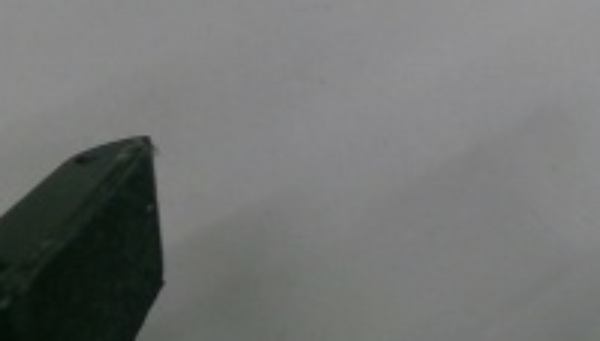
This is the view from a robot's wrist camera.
[INFO] point (x=312, y=194) depth (m): 0.126
[INFO] farthest of point (x=158, y=152) and point (x=131, y=194): point (x=158, y=152)
[INFO] range point (x=330, y=206) to point (x=257, y=233) (m): 0.015
[INFO] sensor-to-point (x=363, y=191) distance (m): 0.125
